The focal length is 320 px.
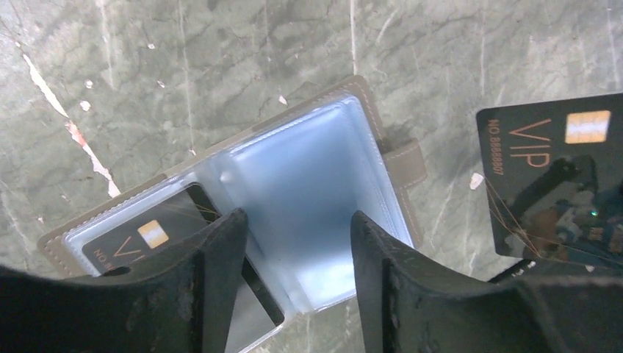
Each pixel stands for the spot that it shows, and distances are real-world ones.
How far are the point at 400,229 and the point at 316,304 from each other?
59mm

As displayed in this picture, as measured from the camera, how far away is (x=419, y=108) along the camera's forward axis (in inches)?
6.64

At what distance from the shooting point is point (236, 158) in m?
0.138

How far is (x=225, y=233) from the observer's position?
0.368 ft

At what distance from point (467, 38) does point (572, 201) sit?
0.339ft

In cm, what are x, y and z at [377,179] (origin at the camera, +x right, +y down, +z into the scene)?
(3.1, 0.1, 14.4)

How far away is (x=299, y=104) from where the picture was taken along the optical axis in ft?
0.494

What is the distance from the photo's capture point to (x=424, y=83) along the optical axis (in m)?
0.166

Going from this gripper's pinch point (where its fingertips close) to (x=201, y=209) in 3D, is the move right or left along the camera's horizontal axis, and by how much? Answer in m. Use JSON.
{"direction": "left", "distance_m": 0.041}

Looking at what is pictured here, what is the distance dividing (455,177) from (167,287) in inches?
6.58

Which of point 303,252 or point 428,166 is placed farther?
point 428,166

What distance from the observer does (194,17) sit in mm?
131

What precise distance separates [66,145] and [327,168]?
10.9 centimetres

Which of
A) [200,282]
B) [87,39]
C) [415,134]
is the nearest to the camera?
[200,282]

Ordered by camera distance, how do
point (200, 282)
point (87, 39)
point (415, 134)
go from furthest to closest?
point (415, 134), point (87, 39), point (200, 282)

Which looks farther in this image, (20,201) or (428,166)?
(428,166)

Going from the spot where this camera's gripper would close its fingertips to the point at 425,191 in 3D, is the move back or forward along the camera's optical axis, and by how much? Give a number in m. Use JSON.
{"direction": "forward", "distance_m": 0.032}

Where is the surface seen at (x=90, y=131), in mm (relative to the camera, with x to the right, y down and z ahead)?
(-91, -20, 131)

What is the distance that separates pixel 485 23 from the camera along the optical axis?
0.550 ft

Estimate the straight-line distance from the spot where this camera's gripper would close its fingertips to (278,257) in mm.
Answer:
23

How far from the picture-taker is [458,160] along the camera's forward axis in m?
0.183

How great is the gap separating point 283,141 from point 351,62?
5.4cm

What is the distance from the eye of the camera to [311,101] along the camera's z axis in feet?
0.498

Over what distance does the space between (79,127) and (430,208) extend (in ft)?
0.585

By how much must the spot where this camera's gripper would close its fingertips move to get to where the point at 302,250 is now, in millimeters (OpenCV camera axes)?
(2, 17, 4)

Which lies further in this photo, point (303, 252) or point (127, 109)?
point (303, 252)

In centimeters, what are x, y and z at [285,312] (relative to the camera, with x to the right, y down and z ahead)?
(-1.3, 6.9, 16.2)
